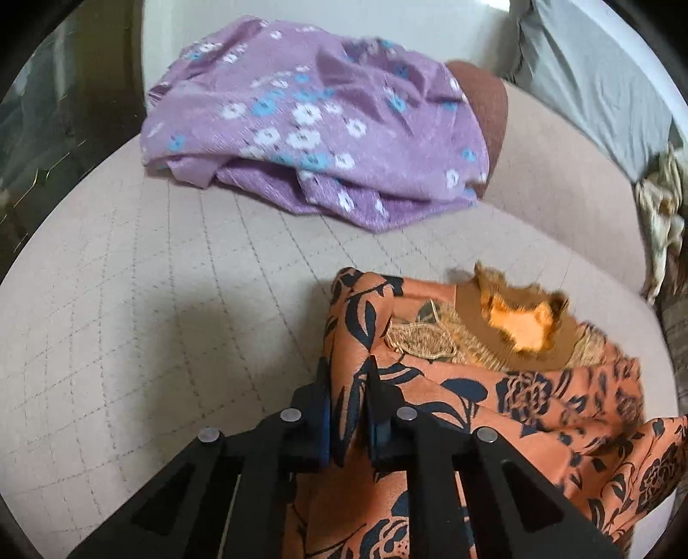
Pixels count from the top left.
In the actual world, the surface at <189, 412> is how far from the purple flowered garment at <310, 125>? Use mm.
225
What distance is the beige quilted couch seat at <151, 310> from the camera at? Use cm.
14.3
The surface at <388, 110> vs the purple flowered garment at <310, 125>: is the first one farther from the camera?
Yes
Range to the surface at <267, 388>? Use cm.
13.3
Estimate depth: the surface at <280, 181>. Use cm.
20.7
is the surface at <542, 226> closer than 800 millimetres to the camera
Yes
